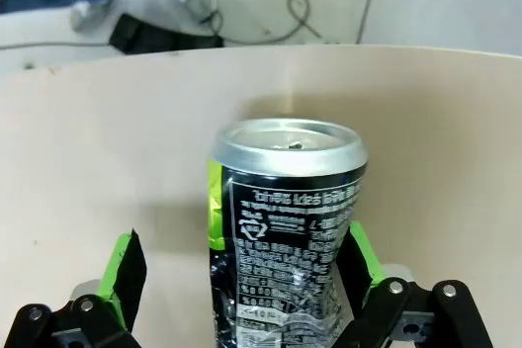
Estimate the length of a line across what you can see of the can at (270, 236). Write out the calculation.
Physical size ≈ 4.0 cm
Edges: (208, 235), (342, 238)
Apparent size = √((342 - 208)² + (238 - 235)²) = 134 px
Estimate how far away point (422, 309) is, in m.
0.086
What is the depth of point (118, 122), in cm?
14.3
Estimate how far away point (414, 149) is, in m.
0.127
